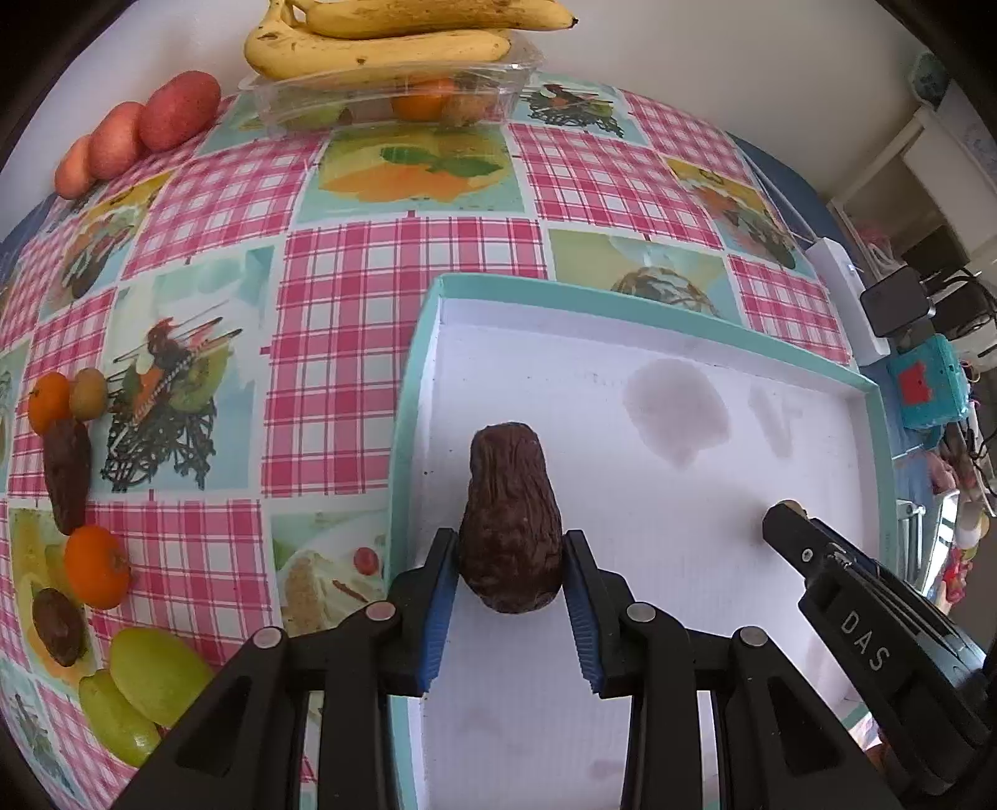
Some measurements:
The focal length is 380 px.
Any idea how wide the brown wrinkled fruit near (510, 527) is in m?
0.027
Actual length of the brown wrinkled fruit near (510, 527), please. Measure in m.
0.055
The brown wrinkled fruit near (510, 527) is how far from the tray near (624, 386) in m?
0.090
